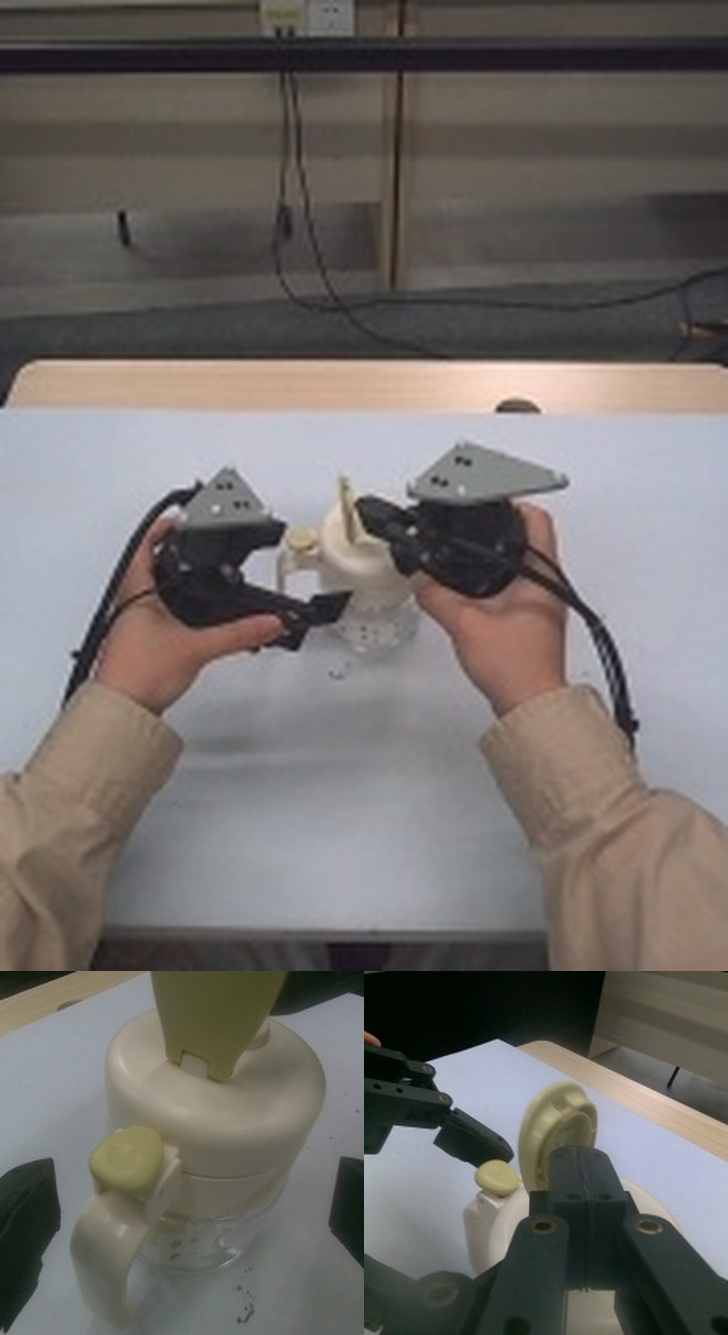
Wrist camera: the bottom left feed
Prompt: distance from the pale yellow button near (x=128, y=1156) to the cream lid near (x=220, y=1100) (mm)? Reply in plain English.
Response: The distance is about 34 mm.

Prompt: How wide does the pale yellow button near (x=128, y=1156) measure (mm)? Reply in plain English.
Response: Around 19 mm across.

